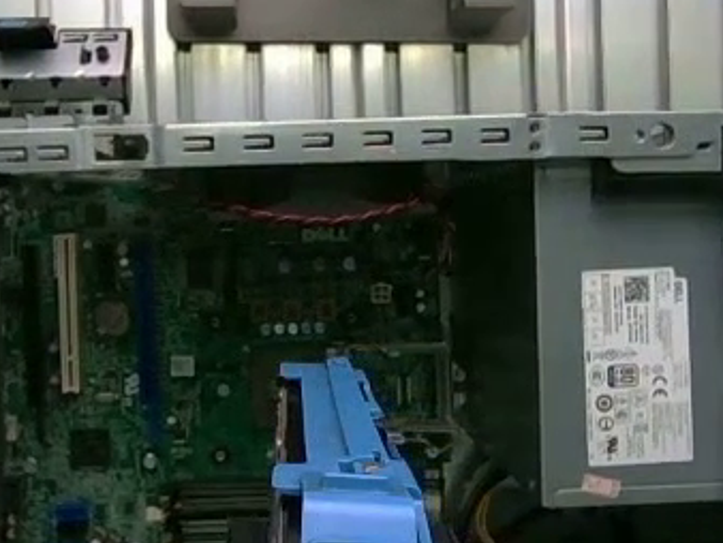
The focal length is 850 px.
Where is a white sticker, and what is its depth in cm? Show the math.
Position in the image: (627, 351)
Endpoints: (634, 268), (639, 464)
Size in pixels = √((639 − 634)² + (464 − 268)²) = 196 px
Real size ≈ 7.8 cm
Distance = focal length × real size / size in pixels = 850 × 7.8 / 196 = 33.8 cm
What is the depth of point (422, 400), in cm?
46.2
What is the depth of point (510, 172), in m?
0.36
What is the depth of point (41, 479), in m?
0.46
